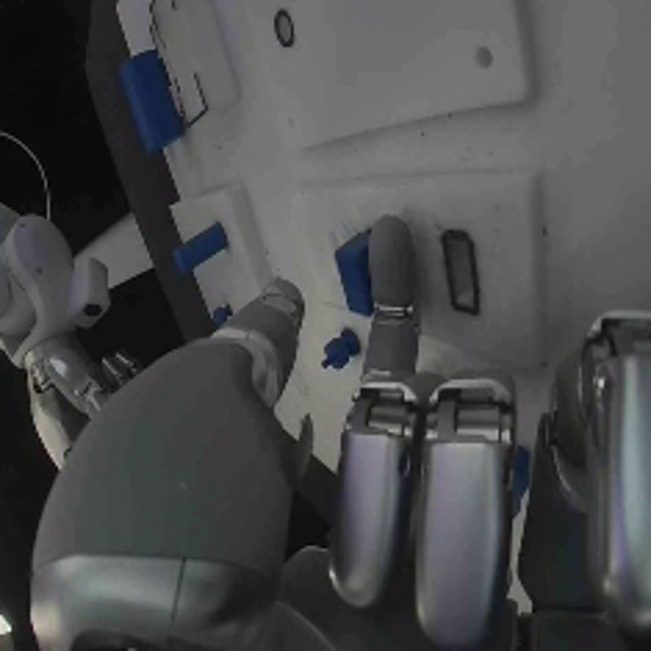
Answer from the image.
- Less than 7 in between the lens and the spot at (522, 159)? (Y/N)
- Y.
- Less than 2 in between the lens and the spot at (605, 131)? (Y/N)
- N.
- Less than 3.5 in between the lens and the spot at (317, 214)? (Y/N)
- N.
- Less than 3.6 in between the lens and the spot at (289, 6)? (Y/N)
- N.
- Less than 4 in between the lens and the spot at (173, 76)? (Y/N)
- N.
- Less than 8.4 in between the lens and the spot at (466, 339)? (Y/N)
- Y.
